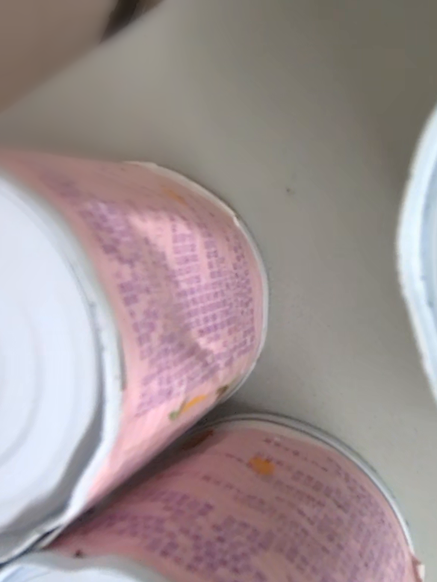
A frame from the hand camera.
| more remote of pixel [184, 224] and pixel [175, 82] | pixel [175, 82] |
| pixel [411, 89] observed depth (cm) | 11 |
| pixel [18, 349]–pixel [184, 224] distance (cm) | 4 |
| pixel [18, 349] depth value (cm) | 9 |
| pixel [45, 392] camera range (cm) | 9 |
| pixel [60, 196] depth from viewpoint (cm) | 9 |
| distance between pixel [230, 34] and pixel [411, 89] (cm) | 5 |
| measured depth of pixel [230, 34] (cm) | 13 |
